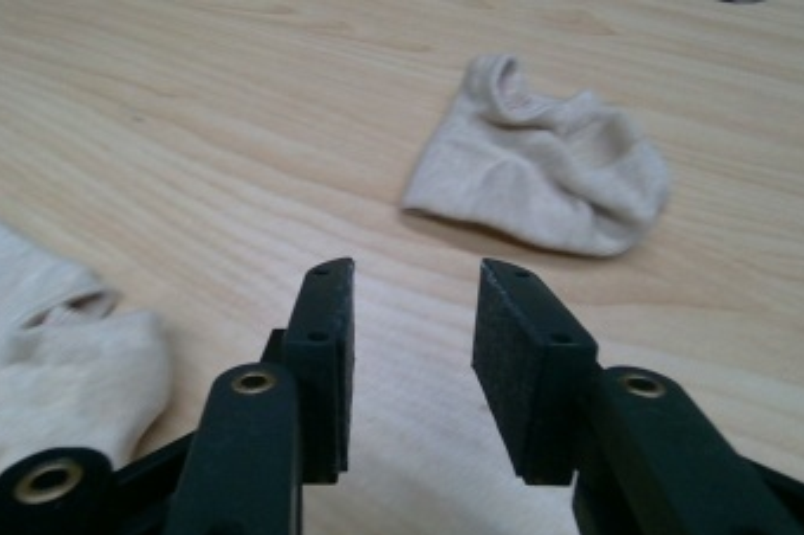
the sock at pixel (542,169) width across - 8.4 centimetres
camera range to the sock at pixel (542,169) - 18.9 centimetres
